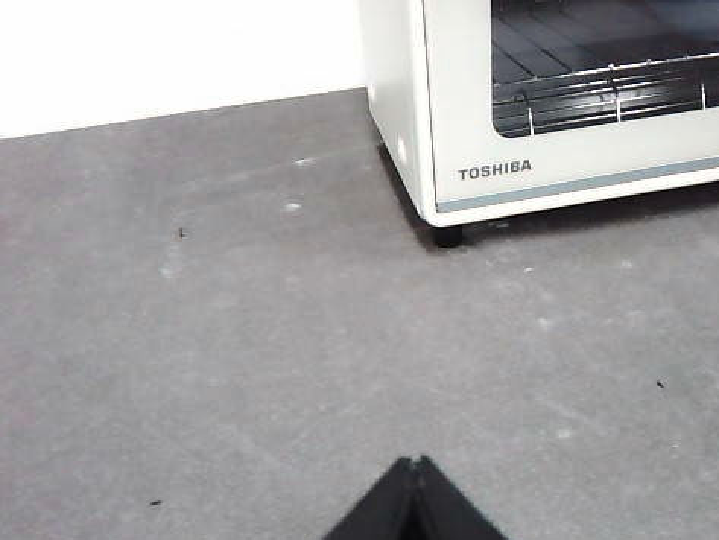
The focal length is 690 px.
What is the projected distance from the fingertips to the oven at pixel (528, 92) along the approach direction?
approx. 276 millimeters
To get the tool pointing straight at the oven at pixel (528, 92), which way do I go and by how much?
59 millimeters right / 66 millimeters up
